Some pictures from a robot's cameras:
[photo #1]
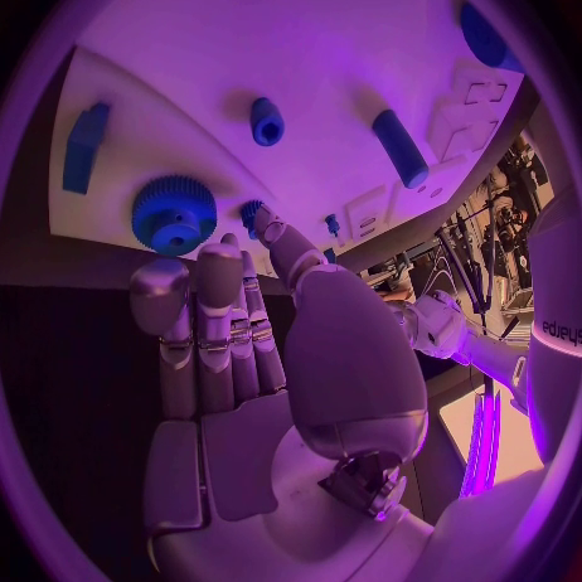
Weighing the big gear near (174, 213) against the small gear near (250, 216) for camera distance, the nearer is the big gear.
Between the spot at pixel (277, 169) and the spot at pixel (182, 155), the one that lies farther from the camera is the spot at pixel (277, 169).
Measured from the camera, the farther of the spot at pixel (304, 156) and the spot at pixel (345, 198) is the spot at pixel (345, 198).
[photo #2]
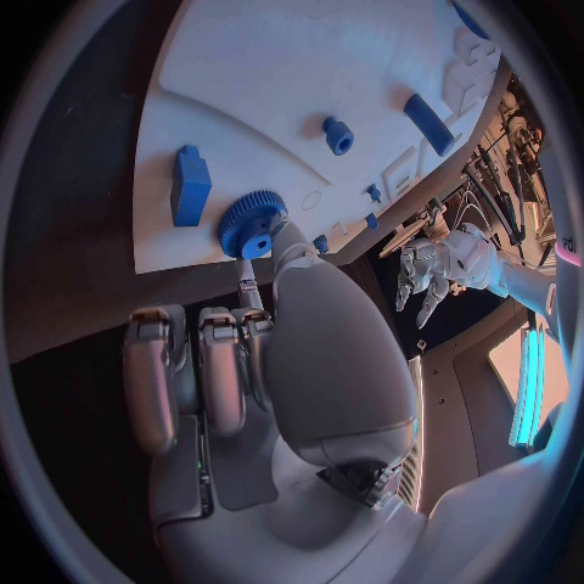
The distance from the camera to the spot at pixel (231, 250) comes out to 0.126 metres.
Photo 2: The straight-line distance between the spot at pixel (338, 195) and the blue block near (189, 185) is 0.158 metres.
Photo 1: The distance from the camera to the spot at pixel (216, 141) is 0.072 metres.
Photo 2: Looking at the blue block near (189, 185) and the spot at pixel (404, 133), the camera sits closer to the blue block near (189, 185).
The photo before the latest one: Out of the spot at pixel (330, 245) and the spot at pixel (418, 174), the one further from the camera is the spot at pixel (330, 245).
